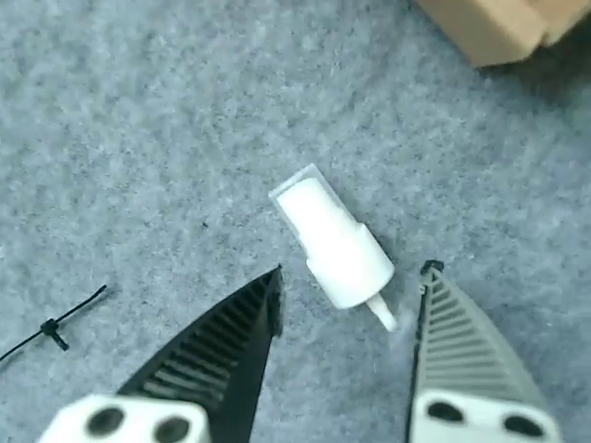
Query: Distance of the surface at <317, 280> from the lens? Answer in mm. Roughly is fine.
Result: approx. 135mm
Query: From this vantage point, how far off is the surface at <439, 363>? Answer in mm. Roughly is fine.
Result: approx. 90mm
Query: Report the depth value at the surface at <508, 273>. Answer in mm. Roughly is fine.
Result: approx. 135mm
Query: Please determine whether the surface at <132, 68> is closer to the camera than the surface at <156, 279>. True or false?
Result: true
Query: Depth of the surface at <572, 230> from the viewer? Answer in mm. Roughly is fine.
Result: approx. 127mm
